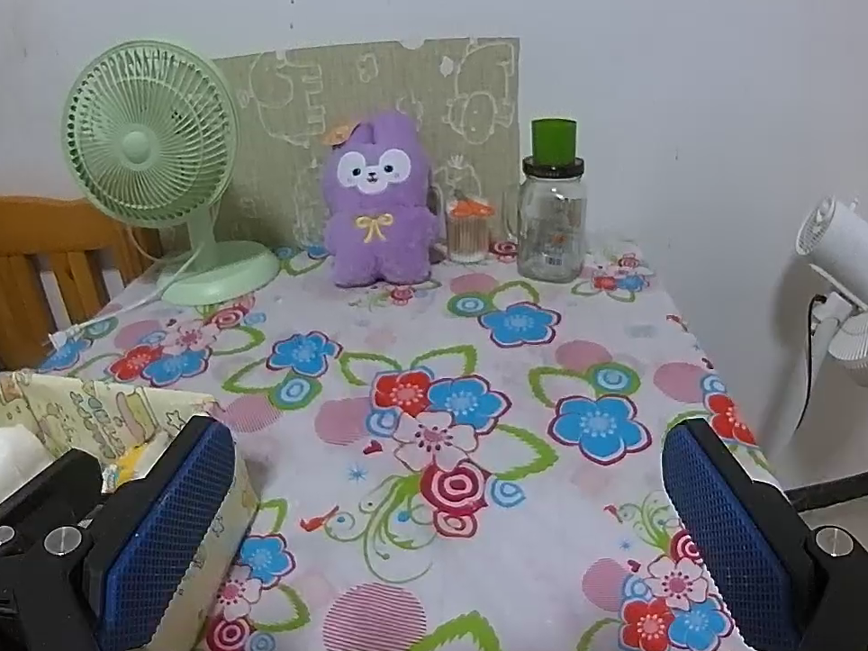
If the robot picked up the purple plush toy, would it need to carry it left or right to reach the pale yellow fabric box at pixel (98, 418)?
Left
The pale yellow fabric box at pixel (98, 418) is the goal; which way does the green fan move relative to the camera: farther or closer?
Closer
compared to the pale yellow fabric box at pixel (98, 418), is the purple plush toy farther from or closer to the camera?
Farther
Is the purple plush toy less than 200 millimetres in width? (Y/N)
Y
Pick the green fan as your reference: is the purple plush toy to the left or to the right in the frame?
Right
